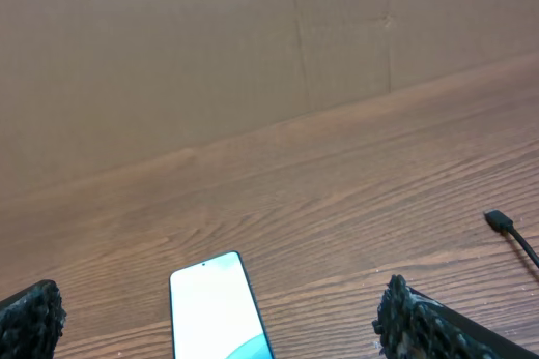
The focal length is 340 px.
Prompt: How far must the fingertips go to be at the phone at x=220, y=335 (inches)? Leave out the unit.
Response: 7.6

